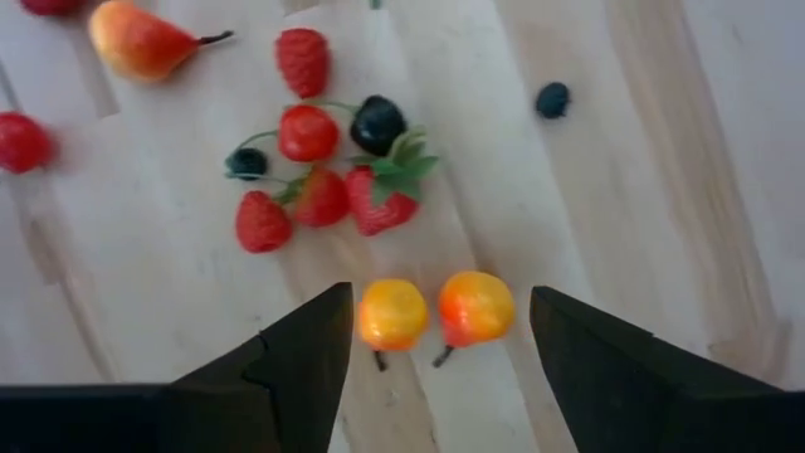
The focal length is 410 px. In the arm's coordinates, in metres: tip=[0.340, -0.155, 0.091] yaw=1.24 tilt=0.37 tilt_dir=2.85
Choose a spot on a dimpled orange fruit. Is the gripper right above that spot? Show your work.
Dimpled orange fruit: at (393, 310)
Going straight down, the gripper lands at: (431, 275)
Offset right in the image: about -0.016 m
Offset up in the image: about -0.013 m
Image right, in the arm's axes = (cos(yaw), sin(yaw)) = (cos(1.24), sin(1.24)) = (0.325, 0.946)
Image up, in the arm's axes = (-sin(yaw), cos(yaw)) = (-0.946, 0.325)
Move = offset right * image right + offset up * image up = -0.016 * (0.325, 0.946) + (-0.013) * (-0.946, 0.325) = (0.007, -0.019) m
Target = tip + move = (0.340, -0.155) + (0.007, -0.019) = (0.347, -0.174) m
Length of the move = sqrt(0.007^2 + (-0.019)^2) = 0.02025 m
Lined up (within 0.02 m)? 0.02025 >= 0.02, so no
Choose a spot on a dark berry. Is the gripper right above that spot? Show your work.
Dark berry: at (555, 95)
Going straight down, the gripper lands at: (431, 275)
Offset right in the image: about 0.053 m
Offset up in the image: about 0.077 m
Image right, in the arm's axes = (cos(yaw), sin(yaw)) = (cos(1.24), sin(1.24)) = (0.325, 0.946)
Image up, in the arm's axes = (-sin(yaw), cos(yaw)) = (-0.946, 0.325)
Move = offset right * image right + offset up * image up = 0.053 * (0.325, 0.946) + 0.077 * (-0.946, 0.325) = (-0.056, 0.075) m
Target = tip + move = (0.340, -0.155) + (-0.056, 0.075) = (0.284, -0.080) m
Length of the move = sqrt((-0.056)^2 + 0.075^2) = 0.094 m
Lined up (within 0.02 m)? 0.094 >= 0.02, so no
